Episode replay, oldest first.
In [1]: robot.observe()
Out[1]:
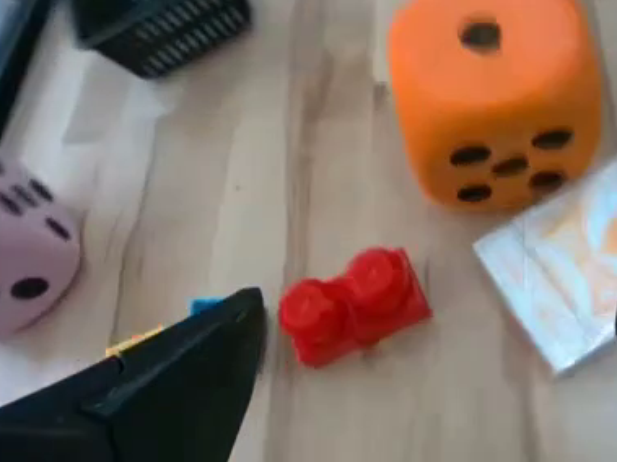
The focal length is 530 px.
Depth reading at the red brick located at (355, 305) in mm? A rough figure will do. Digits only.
226
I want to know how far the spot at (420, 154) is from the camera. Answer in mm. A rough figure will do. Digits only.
212
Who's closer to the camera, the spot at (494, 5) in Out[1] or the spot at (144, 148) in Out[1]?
spot at (494, 5) in Out[1]
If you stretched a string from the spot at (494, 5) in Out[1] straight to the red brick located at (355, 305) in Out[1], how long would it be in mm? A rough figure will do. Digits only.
137
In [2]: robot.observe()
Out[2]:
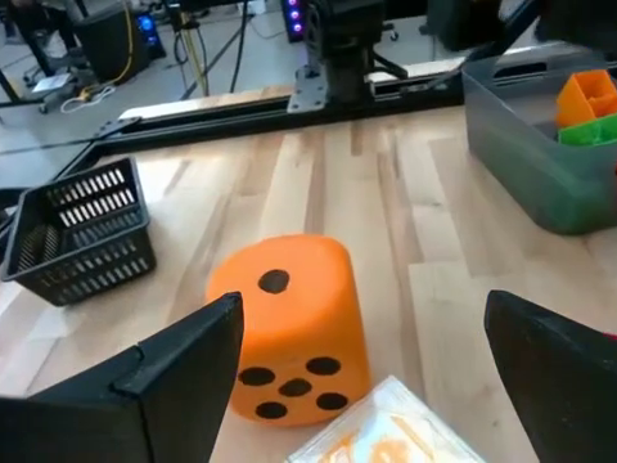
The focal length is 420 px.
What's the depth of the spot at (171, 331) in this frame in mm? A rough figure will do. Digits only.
83
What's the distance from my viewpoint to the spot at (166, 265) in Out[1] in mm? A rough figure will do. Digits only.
311
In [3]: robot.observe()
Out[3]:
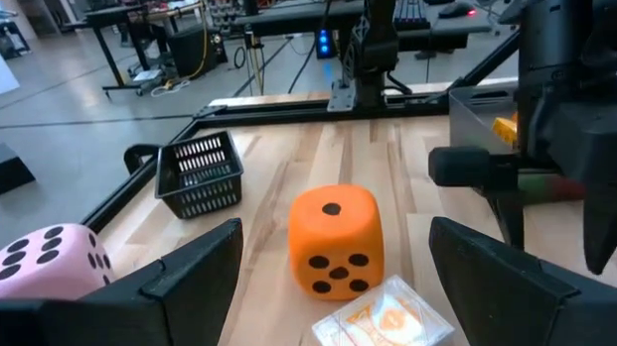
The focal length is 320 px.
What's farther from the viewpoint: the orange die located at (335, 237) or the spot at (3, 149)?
spot at (3, 149)
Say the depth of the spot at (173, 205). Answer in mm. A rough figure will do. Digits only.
407
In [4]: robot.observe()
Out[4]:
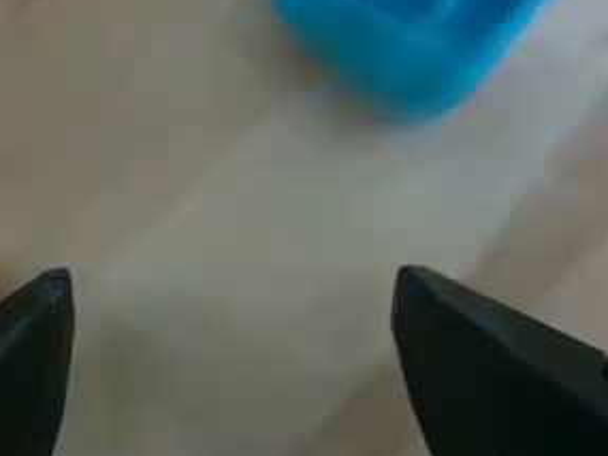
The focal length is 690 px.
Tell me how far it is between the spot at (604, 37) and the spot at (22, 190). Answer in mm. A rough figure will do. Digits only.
105
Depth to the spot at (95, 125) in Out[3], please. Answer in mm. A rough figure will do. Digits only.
3365
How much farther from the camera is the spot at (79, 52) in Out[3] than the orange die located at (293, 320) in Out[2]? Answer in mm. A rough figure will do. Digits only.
5556
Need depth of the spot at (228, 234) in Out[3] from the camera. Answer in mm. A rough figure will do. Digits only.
91
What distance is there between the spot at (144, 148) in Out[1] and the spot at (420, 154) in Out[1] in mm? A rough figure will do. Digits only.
208
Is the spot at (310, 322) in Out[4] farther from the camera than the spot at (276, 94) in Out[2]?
no
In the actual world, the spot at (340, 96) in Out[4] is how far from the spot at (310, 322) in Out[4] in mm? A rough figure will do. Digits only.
39
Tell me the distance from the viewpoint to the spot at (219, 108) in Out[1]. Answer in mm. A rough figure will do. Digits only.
348
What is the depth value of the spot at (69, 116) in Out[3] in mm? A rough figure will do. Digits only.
3706
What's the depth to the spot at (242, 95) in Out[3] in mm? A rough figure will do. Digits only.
3556
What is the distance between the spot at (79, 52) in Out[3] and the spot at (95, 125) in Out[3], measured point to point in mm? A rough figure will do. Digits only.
3465
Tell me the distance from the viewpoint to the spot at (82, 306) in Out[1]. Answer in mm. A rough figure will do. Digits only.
321
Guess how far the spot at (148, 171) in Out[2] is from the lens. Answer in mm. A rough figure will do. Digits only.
538
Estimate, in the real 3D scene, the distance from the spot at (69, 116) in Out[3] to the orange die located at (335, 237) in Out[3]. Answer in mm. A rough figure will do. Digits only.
4493
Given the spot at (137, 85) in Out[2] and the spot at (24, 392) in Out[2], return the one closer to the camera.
spot at (24, 392) in Out[2]
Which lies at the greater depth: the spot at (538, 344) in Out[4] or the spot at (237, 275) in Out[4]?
spot at (237, 275) in Out[4]
